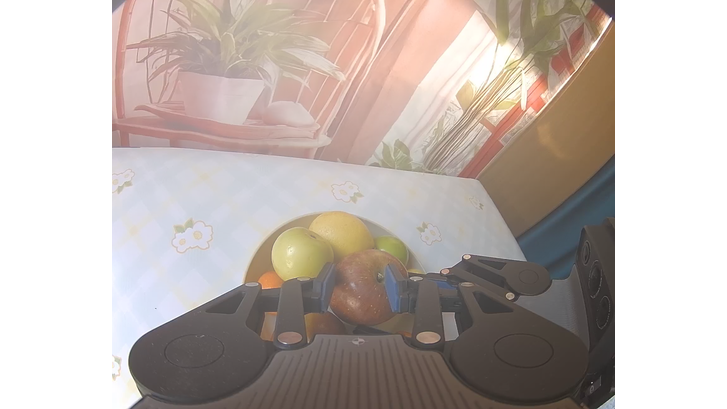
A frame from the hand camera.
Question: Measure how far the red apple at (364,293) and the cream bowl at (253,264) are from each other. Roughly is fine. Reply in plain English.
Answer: The real-world distance between the red apple at (364,293) and the cream bowl at (253,264) is approximately 10 centimetres.

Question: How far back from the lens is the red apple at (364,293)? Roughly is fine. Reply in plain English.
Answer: The camera is separated from the red apple at (364,293) by 14 centimetres.

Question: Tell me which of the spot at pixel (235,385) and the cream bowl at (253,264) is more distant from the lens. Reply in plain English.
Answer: Looking at the spot at pixel (235,385) and the cream bowl at (253,264), the one further back is the cream bowl at (253,264).

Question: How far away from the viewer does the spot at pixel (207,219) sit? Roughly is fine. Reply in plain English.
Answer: The spot at pixel (207,219) lies at roughly 20 centimetres from the camera.

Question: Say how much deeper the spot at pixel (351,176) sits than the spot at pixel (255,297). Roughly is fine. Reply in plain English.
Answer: The difference in camera distance, the spot at pixel (351,176) minus the spot at pixel (255,297), is 26 centimetres.

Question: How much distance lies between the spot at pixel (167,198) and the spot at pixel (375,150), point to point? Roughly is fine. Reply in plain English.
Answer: The spot at pixel (167,198) and the spot at pixel (375,150) sit about 41 centimetres from each other.

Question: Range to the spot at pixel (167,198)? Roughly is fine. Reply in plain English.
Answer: The image puts the spot at pixel (167,198) at a depth of 19 centimetres.

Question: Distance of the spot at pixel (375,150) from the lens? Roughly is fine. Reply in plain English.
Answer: The distance between the lens and the spot at pixel (375,150) is 50 centimetres.

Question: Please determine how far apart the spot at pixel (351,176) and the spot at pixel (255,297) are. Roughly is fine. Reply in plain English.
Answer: The real-world distance between the spot at pixel (351,176) and the spot at pixel (255,297) is approximately 28 centimetres.

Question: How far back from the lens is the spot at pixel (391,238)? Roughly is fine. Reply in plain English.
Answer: The distance from the camera to the spot at pixel (391,238) is 24 centimetres.

